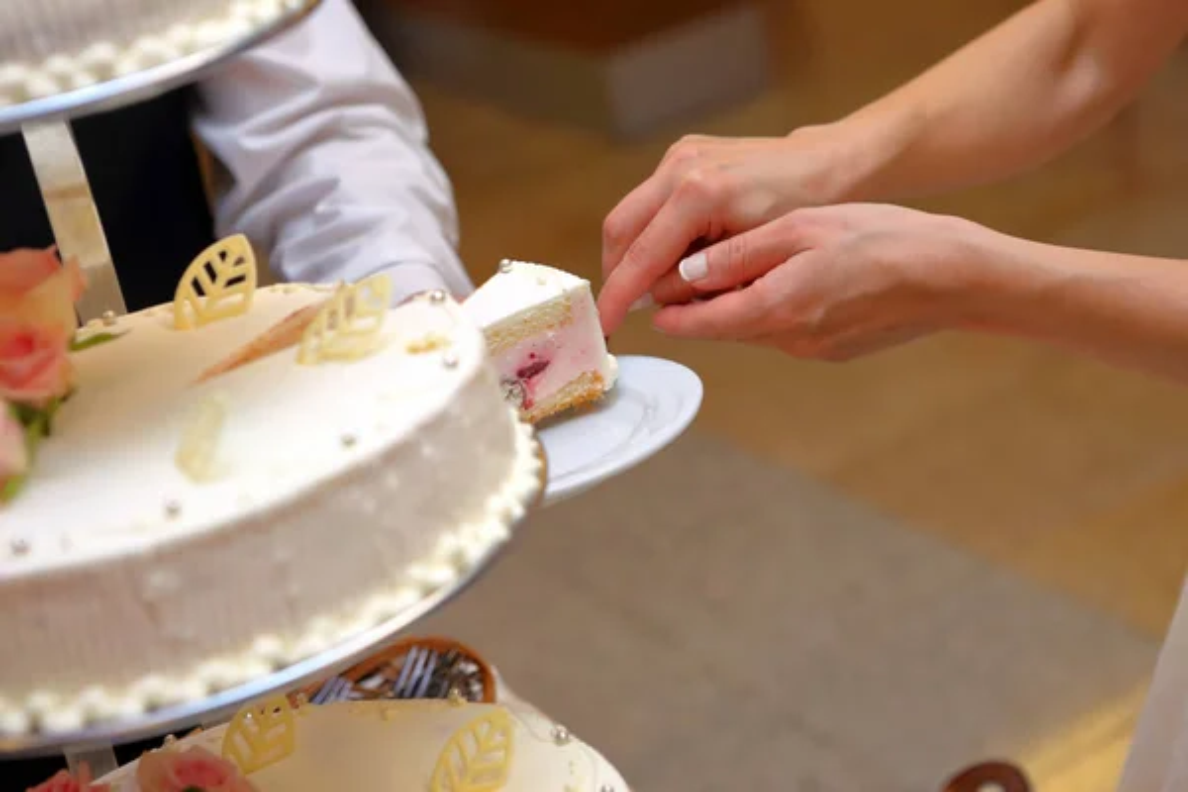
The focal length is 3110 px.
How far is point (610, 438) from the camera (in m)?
1.312
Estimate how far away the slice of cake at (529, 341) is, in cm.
140.2
